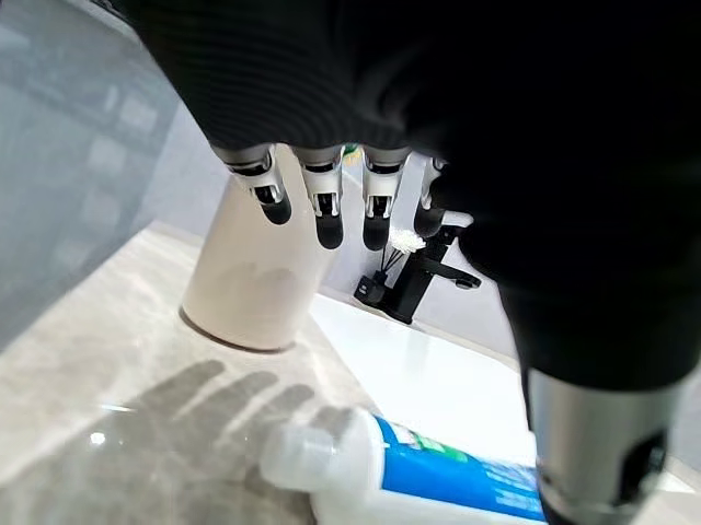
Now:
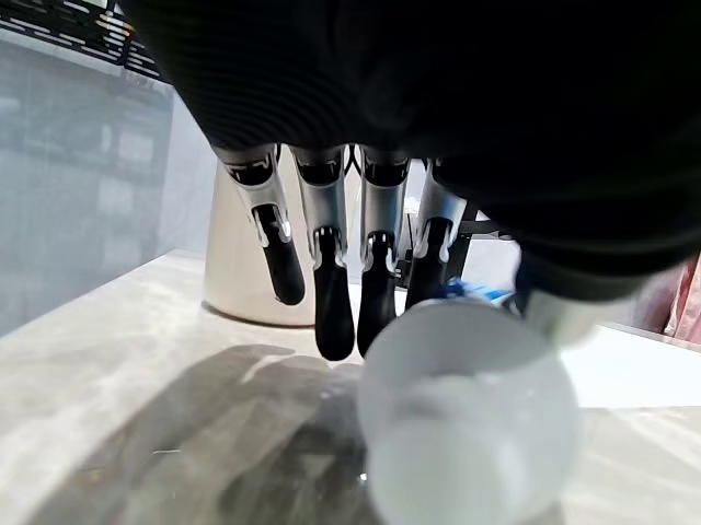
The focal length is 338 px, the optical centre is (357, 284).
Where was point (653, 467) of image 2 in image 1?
hidden
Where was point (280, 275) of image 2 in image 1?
moved
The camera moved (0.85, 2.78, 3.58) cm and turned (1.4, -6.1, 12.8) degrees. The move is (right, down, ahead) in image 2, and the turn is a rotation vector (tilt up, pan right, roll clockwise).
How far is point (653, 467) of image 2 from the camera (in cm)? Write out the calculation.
Same point in image 1: hidden, so can't triangulate
Depth by eye ≈ 13.4 cm
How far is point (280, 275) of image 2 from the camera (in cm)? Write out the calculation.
Same point in image 1: it moved, so can't triangulate
Depth by eye ≈ 14.5 cm
